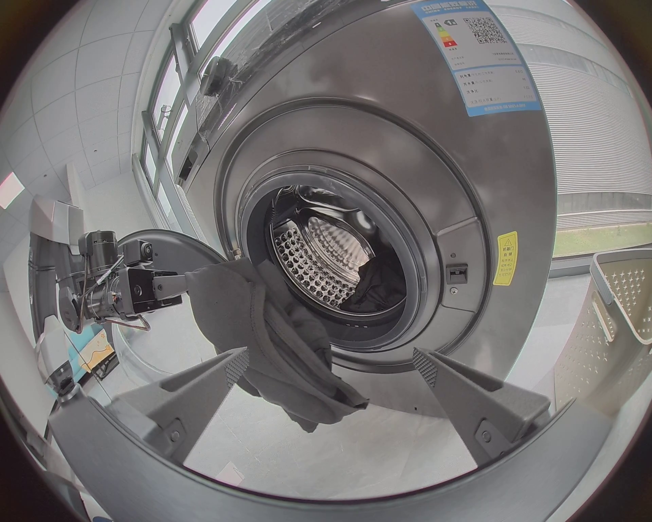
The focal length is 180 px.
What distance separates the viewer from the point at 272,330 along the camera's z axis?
178 millimetres

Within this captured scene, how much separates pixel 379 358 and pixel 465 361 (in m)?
0.147

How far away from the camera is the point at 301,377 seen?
0.551 ft

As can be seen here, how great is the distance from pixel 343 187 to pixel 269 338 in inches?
6.58

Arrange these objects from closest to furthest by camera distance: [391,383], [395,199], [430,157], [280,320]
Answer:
[430,157], [395,199], [280,320], [391,383]

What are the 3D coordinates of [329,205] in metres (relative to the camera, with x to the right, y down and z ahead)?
(0.008, -0.167, 0.511)

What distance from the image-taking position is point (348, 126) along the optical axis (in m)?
0.131

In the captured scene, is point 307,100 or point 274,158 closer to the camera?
point 307,100

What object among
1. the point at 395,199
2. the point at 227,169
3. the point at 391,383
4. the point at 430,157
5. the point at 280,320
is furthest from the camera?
the point at 391,383

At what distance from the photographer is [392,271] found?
38.3 cm

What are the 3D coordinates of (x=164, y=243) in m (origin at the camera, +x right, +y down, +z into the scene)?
(-0.324, -0.035, 0.275)

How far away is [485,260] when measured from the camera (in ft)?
0.419

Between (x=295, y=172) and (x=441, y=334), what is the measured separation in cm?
26.9

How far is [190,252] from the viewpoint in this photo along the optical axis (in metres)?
0.299

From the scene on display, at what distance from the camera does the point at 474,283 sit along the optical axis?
144 millimetres

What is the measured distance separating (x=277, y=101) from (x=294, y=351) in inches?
10.42

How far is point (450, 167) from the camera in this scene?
0.110 m

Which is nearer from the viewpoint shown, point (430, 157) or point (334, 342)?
point (430, 157)

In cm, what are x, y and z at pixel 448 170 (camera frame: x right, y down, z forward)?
(9.5, -7.1, 11.2)

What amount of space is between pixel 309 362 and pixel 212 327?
112 millimetres

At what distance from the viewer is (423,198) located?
13.7 cm

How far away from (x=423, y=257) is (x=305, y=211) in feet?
1.574

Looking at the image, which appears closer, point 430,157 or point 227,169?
point 430,157
